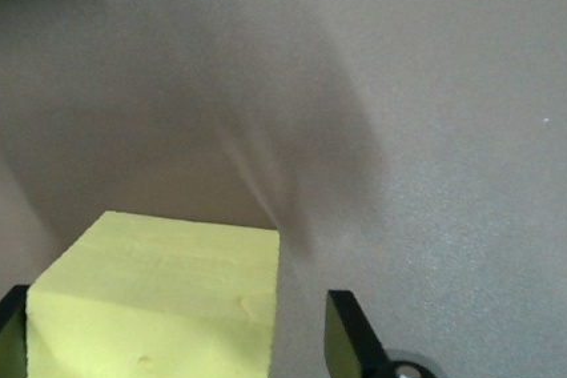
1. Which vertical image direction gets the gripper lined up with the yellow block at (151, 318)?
Up.
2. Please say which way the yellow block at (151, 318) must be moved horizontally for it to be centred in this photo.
Right.
